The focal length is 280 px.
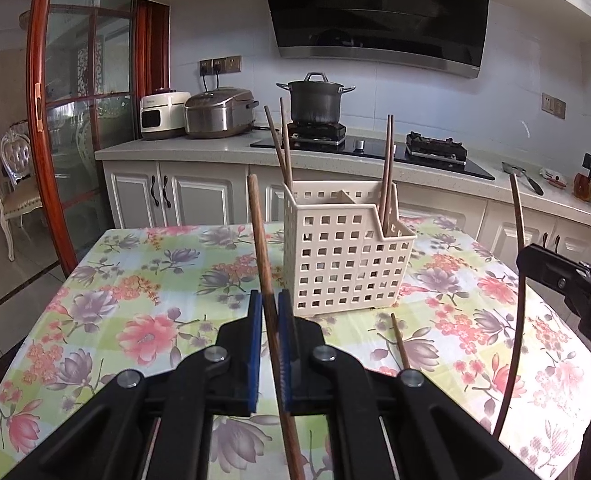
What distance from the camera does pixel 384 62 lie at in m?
1.061

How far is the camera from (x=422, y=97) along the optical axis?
3.555 feet

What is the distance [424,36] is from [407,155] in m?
0.559

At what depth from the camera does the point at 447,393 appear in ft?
0.773

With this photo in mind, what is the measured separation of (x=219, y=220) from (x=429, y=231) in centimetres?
70.4

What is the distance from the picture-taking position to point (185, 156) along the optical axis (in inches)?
34.93

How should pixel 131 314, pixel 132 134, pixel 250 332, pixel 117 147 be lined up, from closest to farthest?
pixel 250 332 → pixel 131 314 → pixel 117 147 → pixel 132 134

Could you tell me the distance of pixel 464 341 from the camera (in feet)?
0.980

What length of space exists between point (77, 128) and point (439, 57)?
5.584 ft

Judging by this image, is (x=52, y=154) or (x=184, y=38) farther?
(x=184, y=38)

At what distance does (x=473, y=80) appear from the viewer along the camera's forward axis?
962mm

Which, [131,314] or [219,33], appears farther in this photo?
[219,33]

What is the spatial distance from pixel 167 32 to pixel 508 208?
6.140 feet

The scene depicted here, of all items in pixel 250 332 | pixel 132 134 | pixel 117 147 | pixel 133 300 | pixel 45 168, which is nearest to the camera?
pixel 250 332

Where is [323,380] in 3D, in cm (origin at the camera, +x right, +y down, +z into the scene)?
(0.8, 3.9, 7.2)

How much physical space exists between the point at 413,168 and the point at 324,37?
728 millimetres

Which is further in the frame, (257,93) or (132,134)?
(132,134)

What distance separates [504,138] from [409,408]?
1.488m

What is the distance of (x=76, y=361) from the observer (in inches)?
9.03

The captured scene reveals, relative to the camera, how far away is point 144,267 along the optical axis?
41.3 centimetres

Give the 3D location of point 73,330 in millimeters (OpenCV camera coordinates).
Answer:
(-282, 122, 268)

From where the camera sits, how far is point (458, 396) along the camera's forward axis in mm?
229

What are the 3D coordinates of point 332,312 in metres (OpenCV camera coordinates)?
(0.047, 0.090, 0.344)
